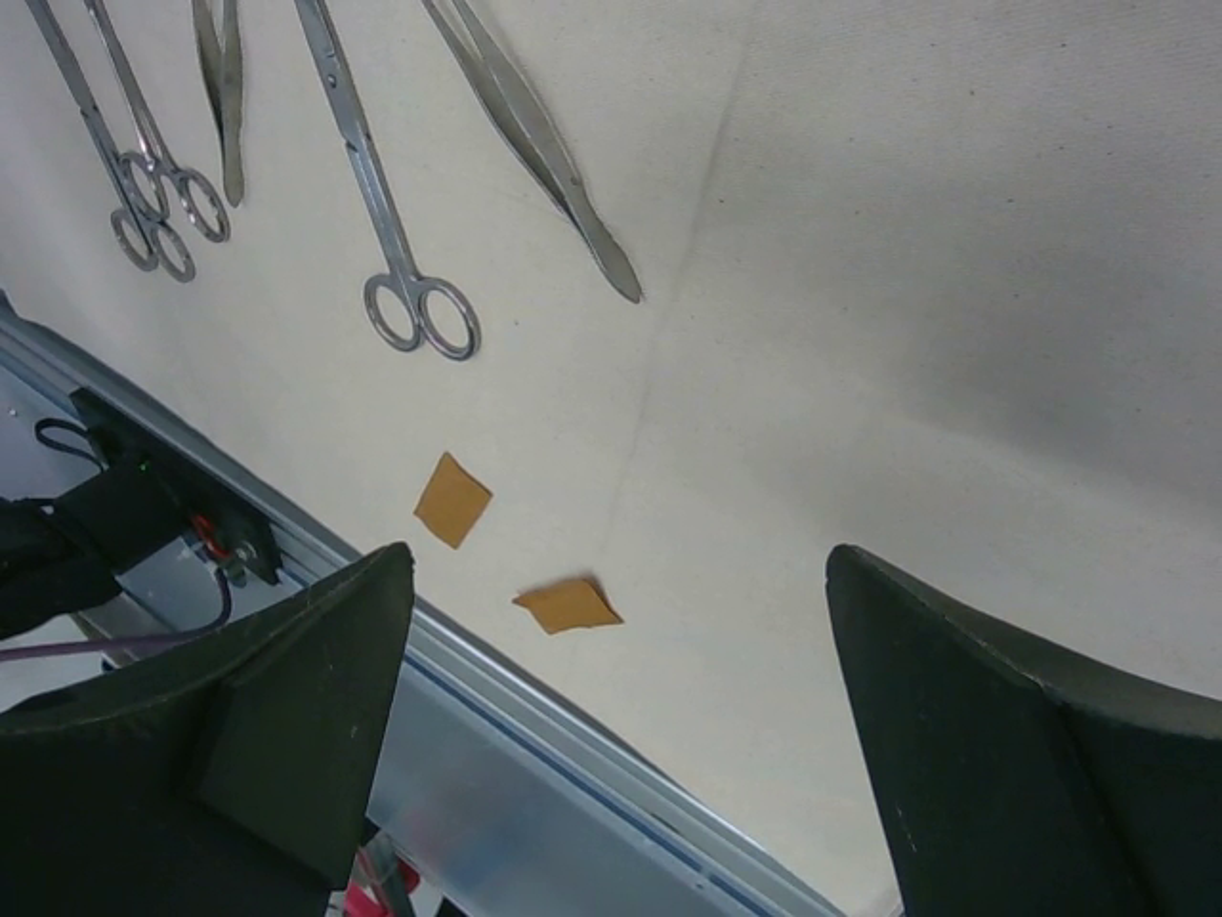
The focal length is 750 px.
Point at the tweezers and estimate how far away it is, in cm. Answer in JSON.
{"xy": [506, 96], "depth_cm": 17.9}
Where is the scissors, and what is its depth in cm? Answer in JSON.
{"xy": [401, 281], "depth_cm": 24.8}
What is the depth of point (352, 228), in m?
0.248
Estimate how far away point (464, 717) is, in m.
0.458
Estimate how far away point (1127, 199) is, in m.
0.124
